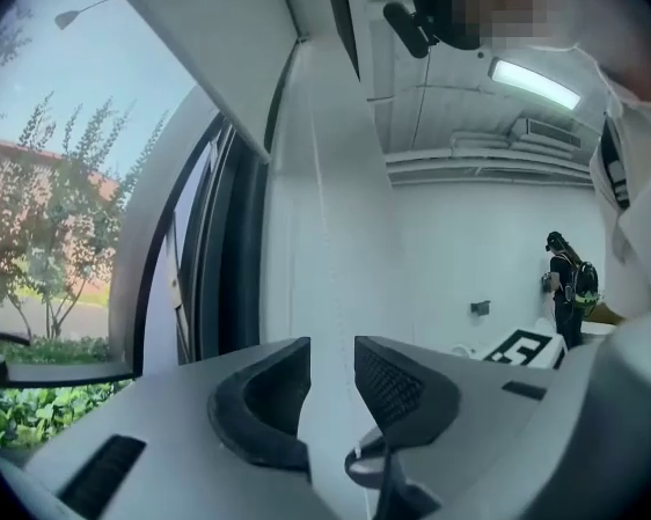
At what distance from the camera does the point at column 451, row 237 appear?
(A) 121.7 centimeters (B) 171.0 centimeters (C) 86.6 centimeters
(B) 171.0 centimeters
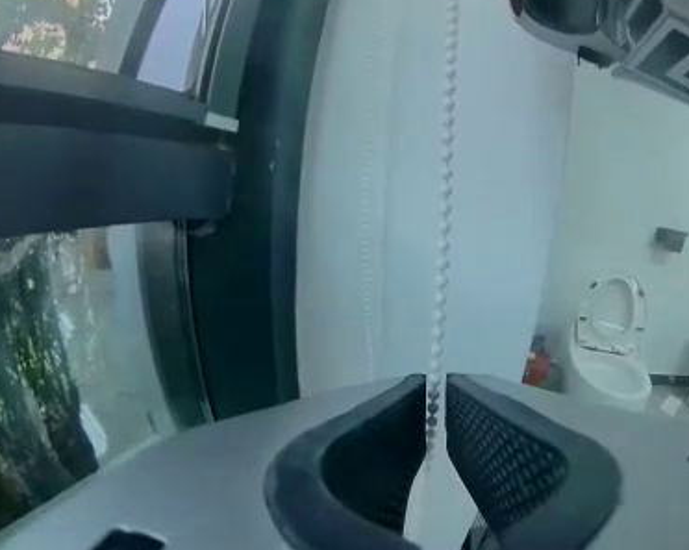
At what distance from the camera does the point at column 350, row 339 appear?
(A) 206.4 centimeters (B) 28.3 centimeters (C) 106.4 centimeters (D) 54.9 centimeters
(B) 28.3 centimeters
